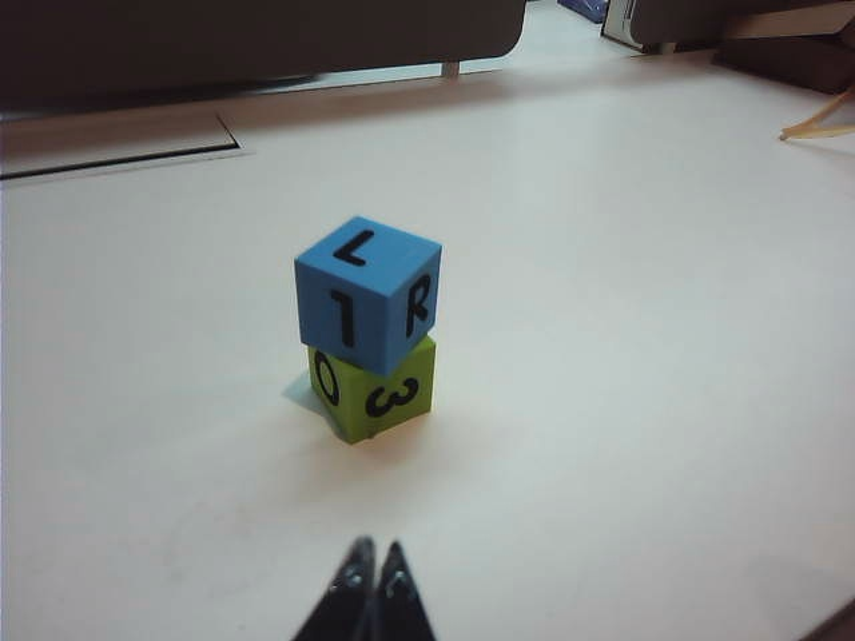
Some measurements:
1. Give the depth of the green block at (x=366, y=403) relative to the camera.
30.5 centimeters
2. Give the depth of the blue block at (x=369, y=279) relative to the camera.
26.4 centimeters
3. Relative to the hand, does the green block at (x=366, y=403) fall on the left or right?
Left
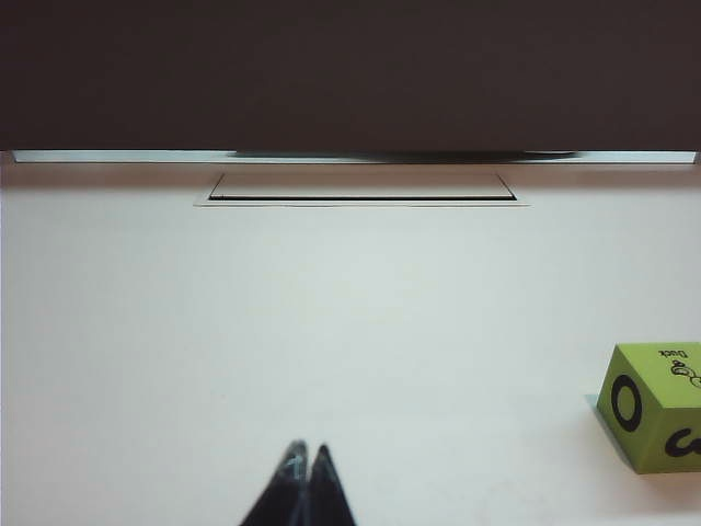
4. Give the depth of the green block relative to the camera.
26.1 centimeters
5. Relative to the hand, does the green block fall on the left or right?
Right
